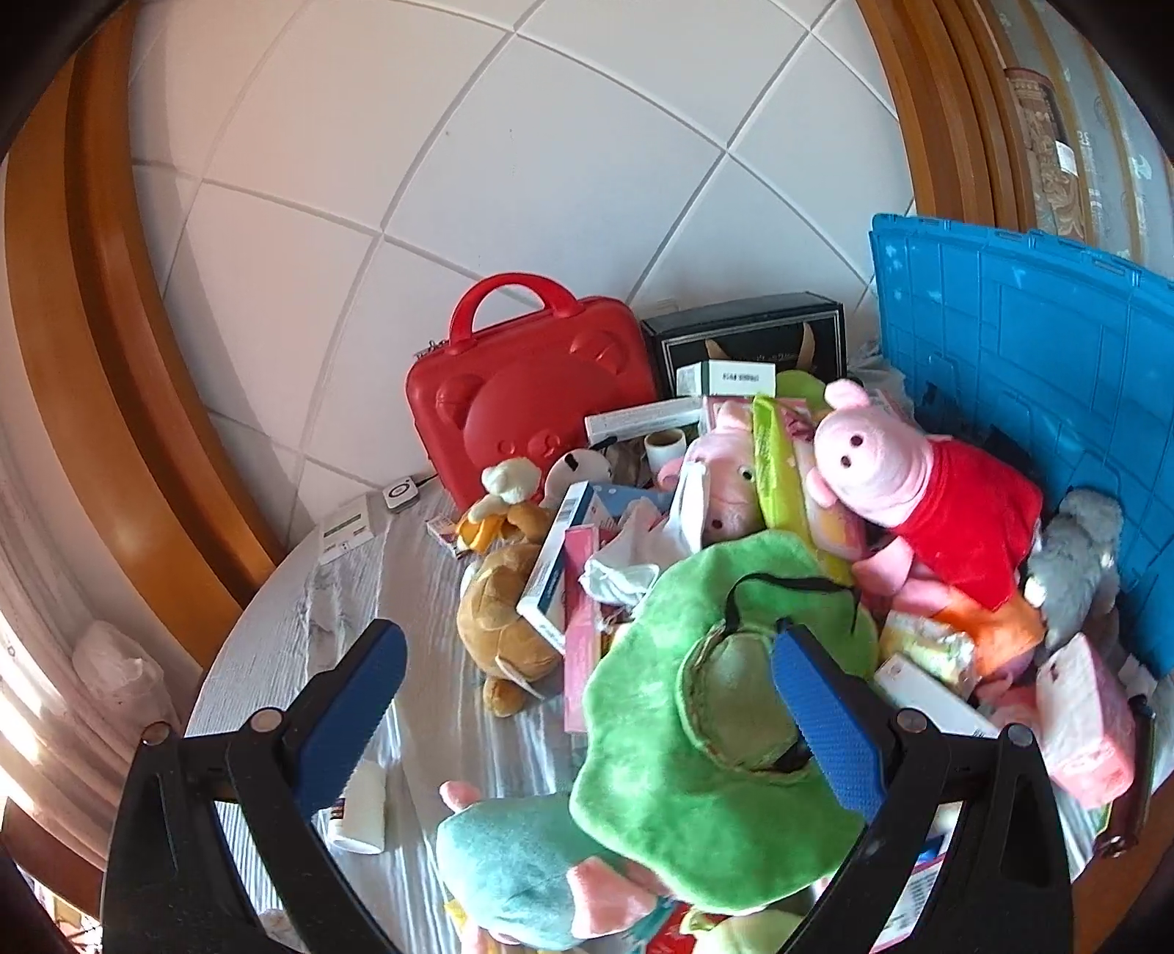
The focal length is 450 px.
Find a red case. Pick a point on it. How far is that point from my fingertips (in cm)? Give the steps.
Where the fingertips would meet: pixel (583, 614), depth ≈ 13.1 cm
Red case: pixel (511, 389), depth ≈ 48.6 cm
Ahead = object depth − fingertip depth = 48.6 − 13.1 = 35.5 cm
Right of the fingertips ≈ -8.0 cm
Down from the fingertips ≈ -15.3 cm
Distance = √(ahead² + right² + down²) = √(35.5² + (-8.0)² + (-15.3)²) = 39.5 cm
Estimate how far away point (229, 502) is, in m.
0.623
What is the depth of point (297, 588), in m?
0.593
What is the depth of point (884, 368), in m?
0.649
